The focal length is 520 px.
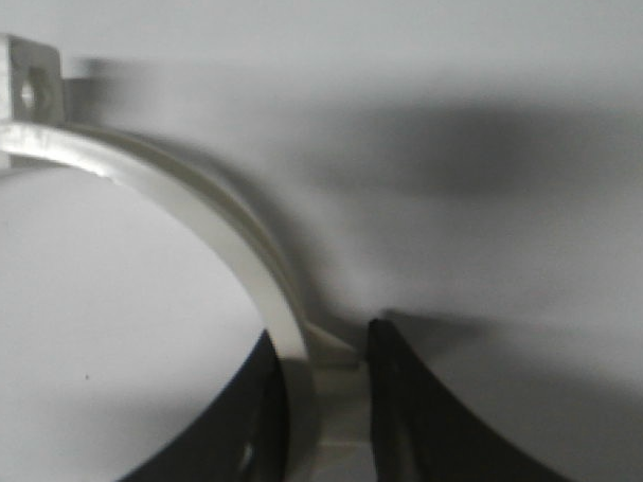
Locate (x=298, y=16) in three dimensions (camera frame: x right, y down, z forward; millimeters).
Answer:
(-5, -50, 115)

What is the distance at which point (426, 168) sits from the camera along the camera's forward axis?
116mm

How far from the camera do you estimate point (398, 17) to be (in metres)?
0.112

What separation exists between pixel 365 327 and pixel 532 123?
0.191ft

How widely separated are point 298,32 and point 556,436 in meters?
0.109

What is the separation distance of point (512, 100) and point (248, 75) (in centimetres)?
5.8

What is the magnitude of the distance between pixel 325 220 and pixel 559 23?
6.5 cm

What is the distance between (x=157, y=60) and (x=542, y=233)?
95 millimetres

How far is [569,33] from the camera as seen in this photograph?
110 millimetres

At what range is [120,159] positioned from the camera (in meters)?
0.094

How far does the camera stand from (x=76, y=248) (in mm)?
128

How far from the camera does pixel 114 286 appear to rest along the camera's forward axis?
0.129 meters

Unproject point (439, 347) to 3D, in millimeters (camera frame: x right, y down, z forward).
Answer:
(27, 25, 121)

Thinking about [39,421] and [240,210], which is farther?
[39,421]

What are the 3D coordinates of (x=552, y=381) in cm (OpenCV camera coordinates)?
(5.3, 3.2, 12.1)

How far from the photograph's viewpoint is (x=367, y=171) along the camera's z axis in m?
0.116

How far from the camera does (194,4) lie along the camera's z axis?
0.379 ft

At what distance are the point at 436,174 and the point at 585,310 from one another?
4.5 cm

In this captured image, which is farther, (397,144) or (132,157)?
(397,144)

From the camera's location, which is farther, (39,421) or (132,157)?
(39,421)

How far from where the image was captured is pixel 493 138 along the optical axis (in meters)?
0.114
